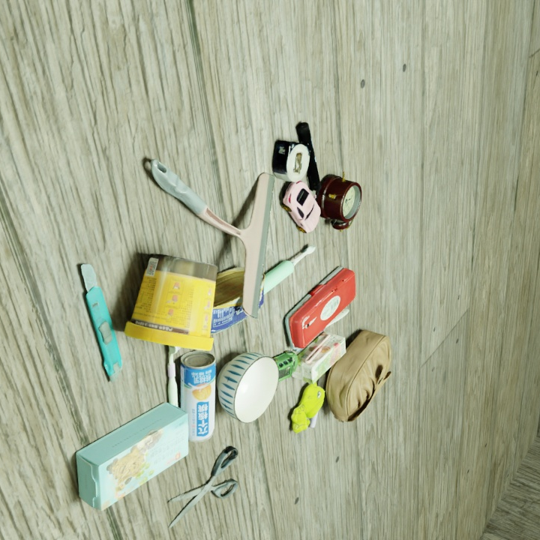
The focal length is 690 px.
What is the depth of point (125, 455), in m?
0.956
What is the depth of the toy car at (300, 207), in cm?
118.9
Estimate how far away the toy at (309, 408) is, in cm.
139.1
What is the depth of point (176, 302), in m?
0.869
